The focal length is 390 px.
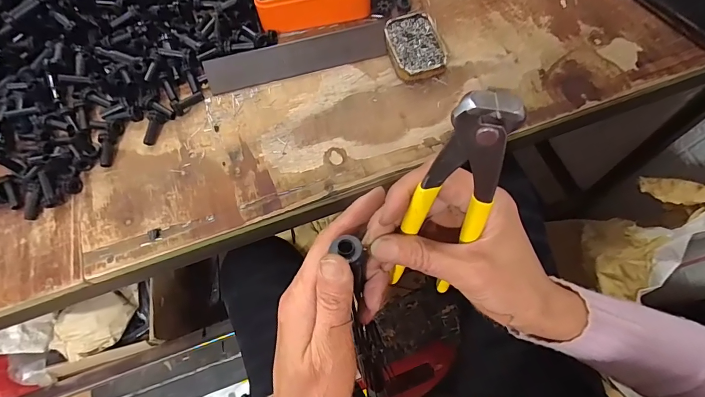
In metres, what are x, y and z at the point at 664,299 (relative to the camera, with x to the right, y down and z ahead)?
(0.633, 0.205, 0.780)

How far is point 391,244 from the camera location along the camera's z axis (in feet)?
0.750

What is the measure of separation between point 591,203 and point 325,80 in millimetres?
768

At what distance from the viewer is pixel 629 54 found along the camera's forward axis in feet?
1.470

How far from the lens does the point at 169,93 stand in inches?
18.15

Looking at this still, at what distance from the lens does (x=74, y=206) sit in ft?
1.347

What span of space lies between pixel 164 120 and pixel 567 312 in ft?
1.444

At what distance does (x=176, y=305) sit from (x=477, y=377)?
76.2 centimetres

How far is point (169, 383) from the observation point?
1007 mm

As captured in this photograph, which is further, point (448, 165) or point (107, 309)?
point (107, 309)

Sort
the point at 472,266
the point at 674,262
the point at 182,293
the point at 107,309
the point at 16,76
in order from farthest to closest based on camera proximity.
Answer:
the point at 182,293, the point at 107,309, the point at 16,76, the point at 674,262, the point at 472,266

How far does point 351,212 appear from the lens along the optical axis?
239 mm

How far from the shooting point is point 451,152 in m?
0.191

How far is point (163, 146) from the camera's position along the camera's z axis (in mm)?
437

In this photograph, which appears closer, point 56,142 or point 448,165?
point 448,165

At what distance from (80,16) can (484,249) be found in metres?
0.555

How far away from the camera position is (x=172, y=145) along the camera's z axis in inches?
17.26

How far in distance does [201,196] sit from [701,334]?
1.507 ft

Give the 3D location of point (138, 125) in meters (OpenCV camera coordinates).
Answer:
(-0.248, -0.085, 0.445)

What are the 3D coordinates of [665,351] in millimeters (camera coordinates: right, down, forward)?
(217, 106, 267)

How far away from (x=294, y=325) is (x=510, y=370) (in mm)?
330

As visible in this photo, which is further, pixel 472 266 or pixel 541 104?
pixel 541 104

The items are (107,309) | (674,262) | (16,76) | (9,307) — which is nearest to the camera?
(9,307)
